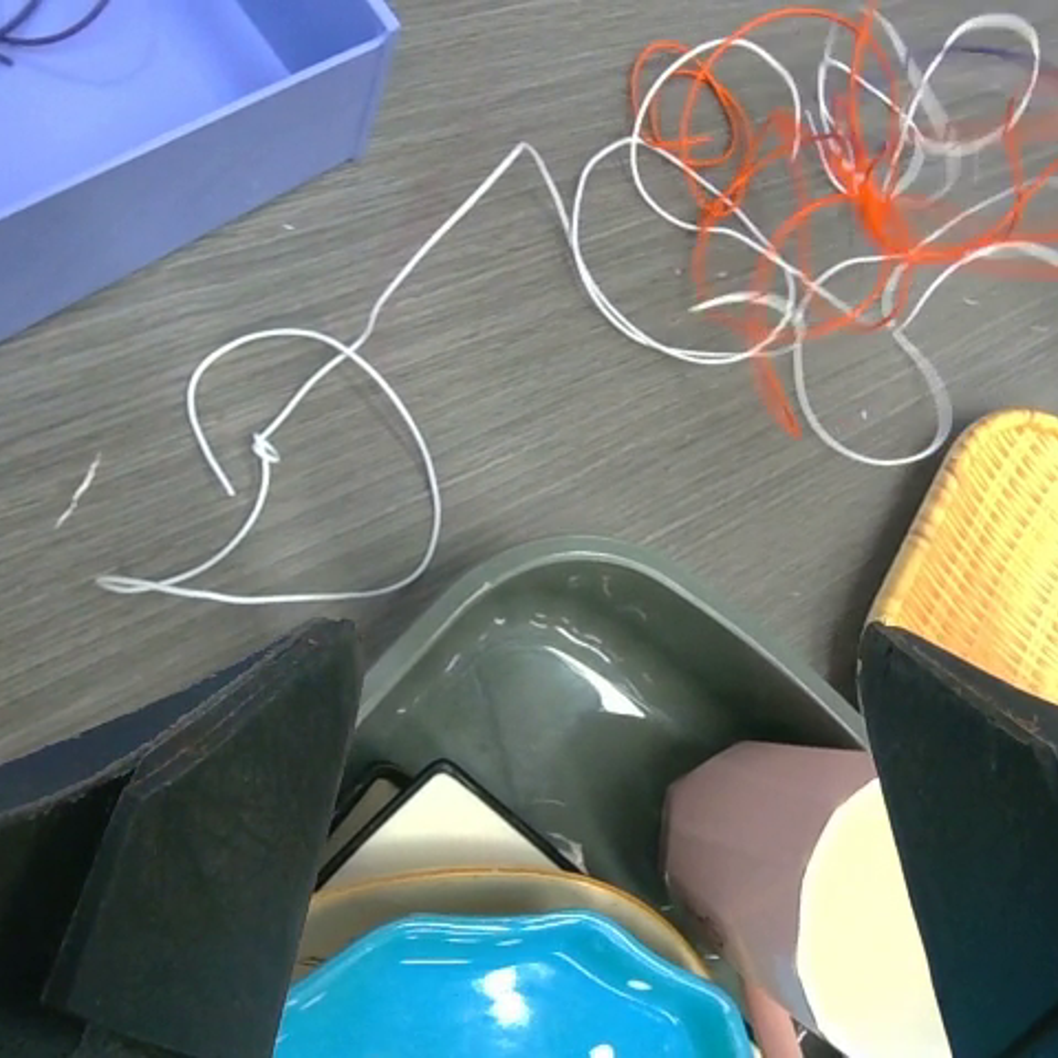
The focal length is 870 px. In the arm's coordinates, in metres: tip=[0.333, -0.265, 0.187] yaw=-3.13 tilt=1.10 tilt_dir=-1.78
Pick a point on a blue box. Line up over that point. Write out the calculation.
Blue box: pixel (40, 199)
Going straight down, the gripper lands at: (431, 663)
Offset right in the picture ≈ -0.111 m
Offset up in the picture ≈ 0.109 m
Picture right, in the arm's axes = (cos(yaw), sin(yaw)) = (cos(-3.13), sin(-3.13)) = (-1.000, -0.012)
Picture up, in the arm's axes = (-sin(yaw), cos(yaw)) = (0.012, -1.000)
Move = offset right · picture right + offset up · picture up = -0.111 · (-1.000, -0.012) + 0.109 · (0.012, -1.000) = (0.112, -0.108) m
New position = tip + move = (0.333, -0.265) + (0.112, -0.108) = (0.445, -0.373) m
Length of the move = √(0.112² + (-0.108)²) = 0.156 m
Lined up before the move (within 0.02 m)? 0.156 ≥ 0.02, so no
